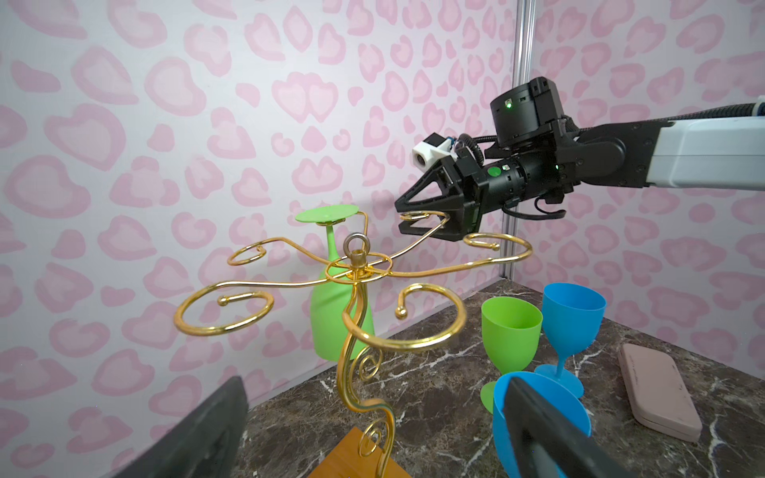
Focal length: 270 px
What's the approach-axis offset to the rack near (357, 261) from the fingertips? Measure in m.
Looks like 0.121 m.
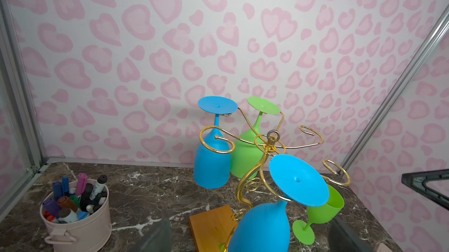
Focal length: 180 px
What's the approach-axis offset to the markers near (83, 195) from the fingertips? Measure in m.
Looks like 0.194 m.
